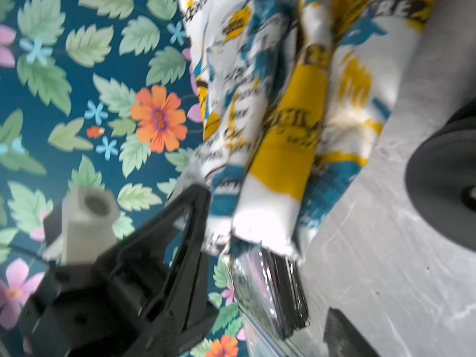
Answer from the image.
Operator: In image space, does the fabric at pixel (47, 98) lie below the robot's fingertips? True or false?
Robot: False
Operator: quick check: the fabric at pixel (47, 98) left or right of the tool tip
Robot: Left
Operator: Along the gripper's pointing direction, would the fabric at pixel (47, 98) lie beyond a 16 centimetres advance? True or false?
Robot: True
